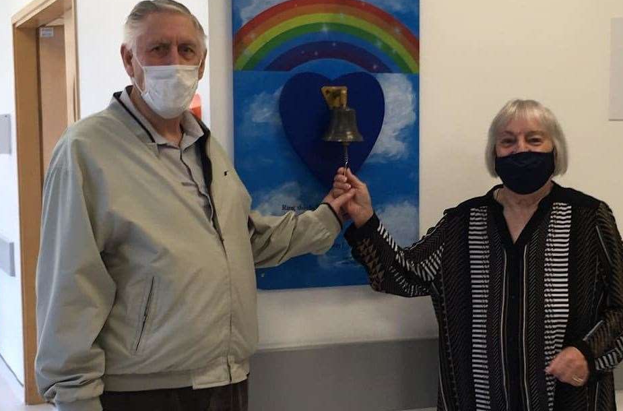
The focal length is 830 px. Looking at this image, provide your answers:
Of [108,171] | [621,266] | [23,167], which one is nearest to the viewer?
[108,171]

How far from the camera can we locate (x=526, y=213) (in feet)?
6.99

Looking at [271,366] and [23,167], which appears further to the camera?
[23,167]

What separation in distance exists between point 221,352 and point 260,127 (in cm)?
65

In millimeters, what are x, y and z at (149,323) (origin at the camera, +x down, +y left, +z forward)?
(250, 343, 1766)

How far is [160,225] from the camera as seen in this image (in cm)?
177

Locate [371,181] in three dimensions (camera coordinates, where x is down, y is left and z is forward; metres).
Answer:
(-0.07, -0.17, 2.33)

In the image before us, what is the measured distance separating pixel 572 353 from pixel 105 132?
3.99 feet

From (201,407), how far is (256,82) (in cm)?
85

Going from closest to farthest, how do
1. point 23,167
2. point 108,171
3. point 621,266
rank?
1. point 108,171
2. point 621,266
3. point 23,167

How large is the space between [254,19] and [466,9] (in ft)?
2.14

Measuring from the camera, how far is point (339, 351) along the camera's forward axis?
2287 millimetres

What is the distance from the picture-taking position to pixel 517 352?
207cm

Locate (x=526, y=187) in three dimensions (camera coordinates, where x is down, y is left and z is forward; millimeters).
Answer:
(-44, -535, 2069)

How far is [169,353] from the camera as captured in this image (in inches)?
69.2

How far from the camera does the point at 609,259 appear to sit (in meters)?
2.08

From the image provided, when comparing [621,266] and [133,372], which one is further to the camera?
[621,266]

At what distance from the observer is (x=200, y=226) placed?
182 cm

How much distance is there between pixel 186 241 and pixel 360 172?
685 mm

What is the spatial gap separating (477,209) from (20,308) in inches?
135

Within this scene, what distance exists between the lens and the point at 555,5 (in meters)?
2.51

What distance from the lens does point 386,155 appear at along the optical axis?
2346mm
